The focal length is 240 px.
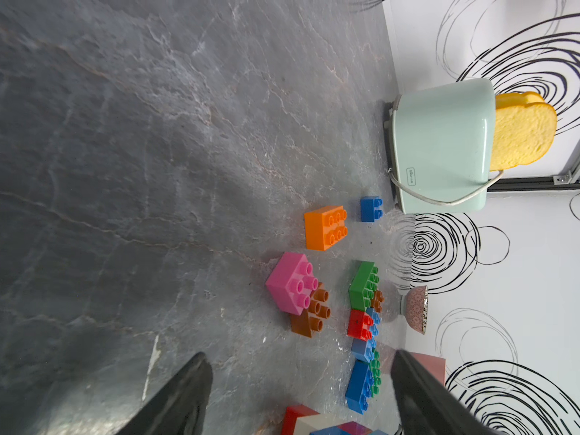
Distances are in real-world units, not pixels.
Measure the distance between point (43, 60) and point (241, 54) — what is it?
0.330 feet

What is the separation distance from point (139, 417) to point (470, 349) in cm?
86.6

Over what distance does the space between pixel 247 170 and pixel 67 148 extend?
88 millimetres

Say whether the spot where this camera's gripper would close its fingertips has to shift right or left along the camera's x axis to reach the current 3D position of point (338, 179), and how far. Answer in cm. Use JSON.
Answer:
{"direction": "right", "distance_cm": 5.4}

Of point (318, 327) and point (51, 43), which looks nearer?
point (51, 43)

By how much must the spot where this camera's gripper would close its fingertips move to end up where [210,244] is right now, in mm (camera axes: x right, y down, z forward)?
(-48, -37, 44)

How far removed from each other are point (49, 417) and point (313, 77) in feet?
0.856

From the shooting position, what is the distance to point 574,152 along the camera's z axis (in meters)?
0.619

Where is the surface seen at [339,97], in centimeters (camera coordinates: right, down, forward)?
(5.9, -13.1, 28.2)

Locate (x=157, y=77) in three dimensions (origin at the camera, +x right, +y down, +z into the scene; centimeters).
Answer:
(-6.0, -6.0, 11.4)

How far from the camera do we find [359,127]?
1.116 feet

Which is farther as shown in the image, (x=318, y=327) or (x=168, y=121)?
(x=318, y=327)

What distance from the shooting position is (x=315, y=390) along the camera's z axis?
24.3 cm

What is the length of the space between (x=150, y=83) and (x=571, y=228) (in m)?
1.013

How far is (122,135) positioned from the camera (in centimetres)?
10.3

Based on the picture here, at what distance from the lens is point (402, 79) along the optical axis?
58.1 centimetres

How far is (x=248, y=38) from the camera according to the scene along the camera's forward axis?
161 mm

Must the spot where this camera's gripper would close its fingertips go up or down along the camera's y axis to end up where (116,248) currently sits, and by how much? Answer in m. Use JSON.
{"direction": "up", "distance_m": 0.040}

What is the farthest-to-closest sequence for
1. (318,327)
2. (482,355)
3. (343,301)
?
(482,355) > (343,301) > (318,327)

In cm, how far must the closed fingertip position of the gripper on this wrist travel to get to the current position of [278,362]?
11.3

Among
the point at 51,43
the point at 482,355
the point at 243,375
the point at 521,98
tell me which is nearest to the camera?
the point at 51,43

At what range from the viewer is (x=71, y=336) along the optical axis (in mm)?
90

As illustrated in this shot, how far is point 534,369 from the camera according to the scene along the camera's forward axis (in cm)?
58.3

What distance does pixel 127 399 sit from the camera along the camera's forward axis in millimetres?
105

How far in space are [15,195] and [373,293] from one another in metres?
0.368

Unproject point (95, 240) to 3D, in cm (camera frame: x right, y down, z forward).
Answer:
(-7.4, 0.8, 9.6)

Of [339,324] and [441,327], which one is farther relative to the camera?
[441,327]
